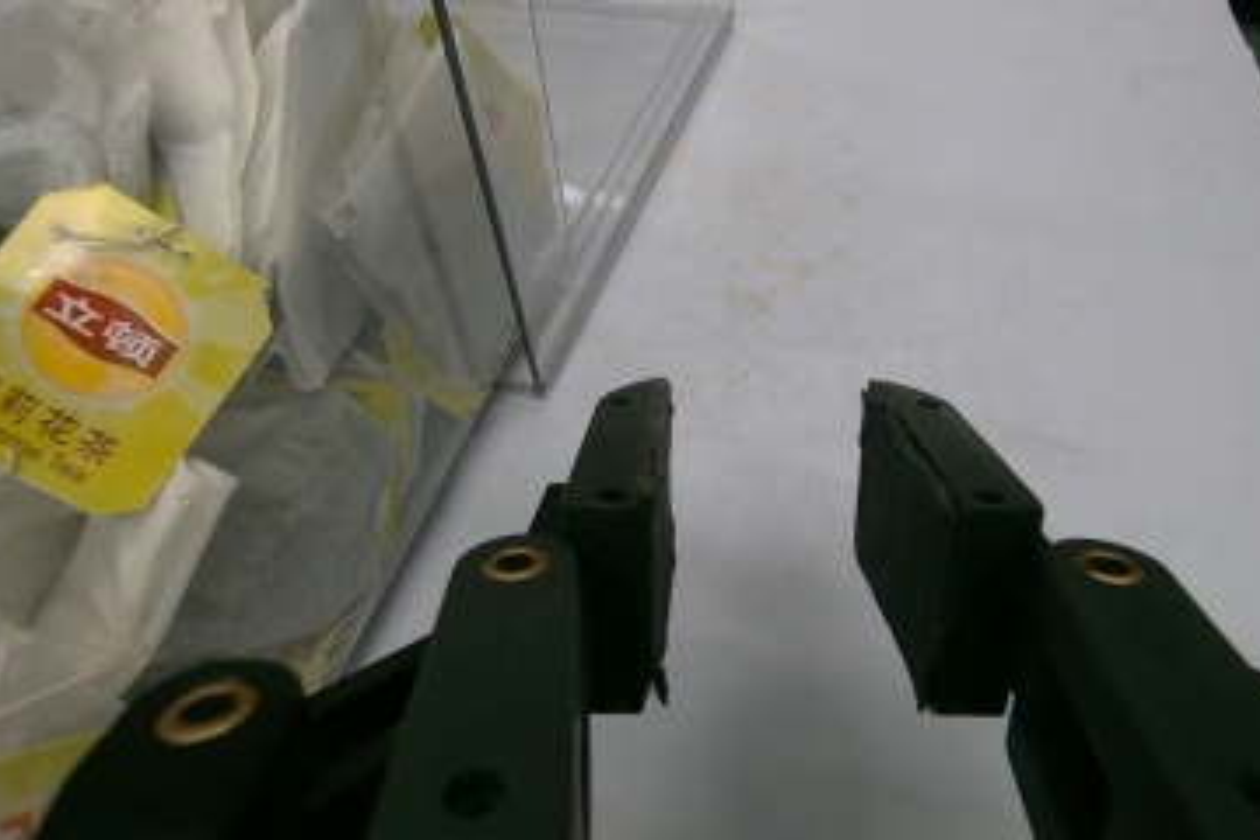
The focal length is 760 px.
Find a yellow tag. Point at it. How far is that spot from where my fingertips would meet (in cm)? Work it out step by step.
Where the fingertips would meet: pixel (765, 478), depth: about 11.2 cm
Yellow tag: pixel (117, 316), depth: about 8.7 cm
Ahead = object depth - fingertip depth = 8.7 - 11.2 = -2.5 cm
Right of the fingertips: about -7.7 cm
Down from the fingertips: about -2.0 cm
Straight-line distance = sqrt(ahead^2 + right^2 + down^2) = sqrt((-2.5)^2 + (-7.7)^2 + (-2.0)^2) = 8.3 cm
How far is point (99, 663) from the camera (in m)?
0.085
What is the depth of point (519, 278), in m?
0.144
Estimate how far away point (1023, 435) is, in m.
0.156
